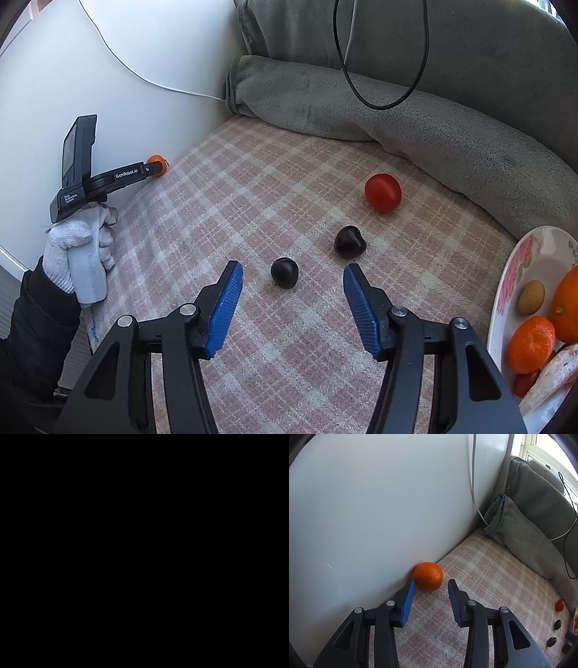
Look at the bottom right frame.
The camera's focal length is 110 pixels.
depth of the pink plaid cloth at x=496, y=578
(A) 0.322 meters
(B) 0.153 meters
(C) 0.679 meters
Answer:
(B) 0.153 meters
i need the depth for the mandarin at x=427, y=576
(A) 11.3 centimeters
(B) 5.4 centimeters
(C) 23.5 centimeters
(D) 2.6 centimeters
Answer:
(A) 11.3 centimeters
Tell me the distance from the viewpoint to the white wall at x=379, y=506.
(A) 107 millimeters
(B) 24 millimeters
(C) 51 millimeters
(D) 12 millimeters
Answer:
(C) 51 millimeters
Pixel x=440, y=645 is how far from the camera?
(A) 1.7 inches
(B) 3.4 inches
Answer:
(B) 3.4 inches
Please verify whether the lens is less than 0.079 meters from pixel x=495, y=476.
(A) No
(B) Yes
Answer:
(A) No
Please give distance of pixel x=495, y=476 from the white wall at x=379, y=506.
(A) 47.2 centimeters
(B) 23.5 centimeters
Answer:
(B) 23.5 centimeters
